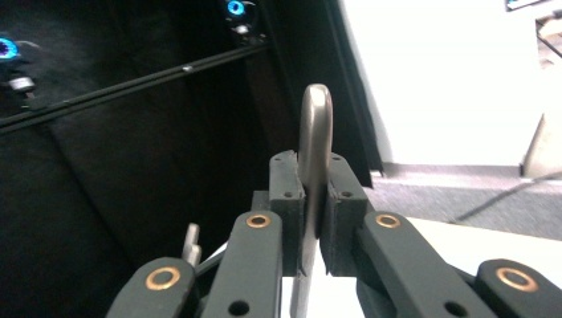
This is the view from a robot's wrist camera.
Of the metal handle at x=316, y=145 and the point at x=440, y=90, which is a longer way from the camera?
The farther one is the point at x=440, y=90.
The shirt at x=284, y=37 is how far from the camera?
I'd need a view that shows the shirt, and this one doesn't.
